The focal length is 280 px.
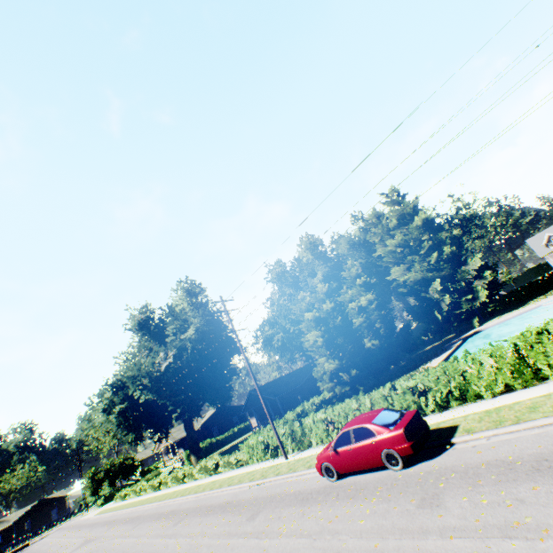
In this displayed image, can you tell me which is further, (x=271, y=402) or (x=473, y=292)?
(x=271, y=402)

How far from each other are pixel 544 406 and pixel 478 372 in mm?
3667

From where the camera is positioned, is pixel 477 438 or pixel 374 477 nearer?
pixel 477 438

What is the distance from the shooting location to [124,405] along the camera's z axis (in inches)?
1345

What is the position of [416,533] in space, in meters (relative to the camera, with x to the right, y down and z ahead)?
(3.04, 5.59, 6.15)

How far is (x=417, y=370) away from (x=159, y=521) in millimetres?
23831

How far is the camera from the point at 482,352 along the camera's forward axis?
12105 mm

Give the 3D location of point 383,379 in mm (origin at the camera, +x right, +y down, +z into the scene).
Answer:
(12465, 12017, 32905)

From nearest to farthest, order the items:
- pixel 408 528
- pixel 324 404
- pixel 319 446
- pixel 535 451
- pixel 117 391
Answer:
1. pixel 408 528
2. pixel 535 451
3. pixel 319 446
4. pixel 324 404
5. pixel 117 391

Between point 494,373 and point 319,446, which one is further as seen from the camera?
point 319,446

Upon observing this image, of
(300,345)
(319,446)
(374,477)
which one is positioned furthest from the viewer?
(300,345)

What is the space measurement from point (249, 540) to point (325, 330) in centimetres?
2184

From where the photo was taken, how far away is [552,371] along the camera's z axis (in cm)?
1032

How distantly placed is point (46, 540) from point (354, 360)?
54.8 meters

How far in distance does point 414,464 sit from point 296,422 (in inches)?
414

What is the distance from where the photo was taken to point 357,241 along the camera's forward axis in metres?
69.3

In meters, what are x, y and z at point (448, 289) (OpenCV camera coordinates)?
(24.23, 1.95, 39.79)

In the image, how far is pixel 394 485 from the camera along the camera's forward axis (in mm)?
8560

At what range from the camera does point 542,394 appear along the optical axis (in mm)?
9318

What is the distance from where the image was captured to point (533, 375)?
10460 mm

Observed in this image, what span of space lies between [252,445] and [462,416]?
53.8 feet

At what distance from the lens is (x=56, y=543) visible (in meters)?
33.9

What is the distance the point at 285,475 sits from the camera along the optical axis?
14.8 m
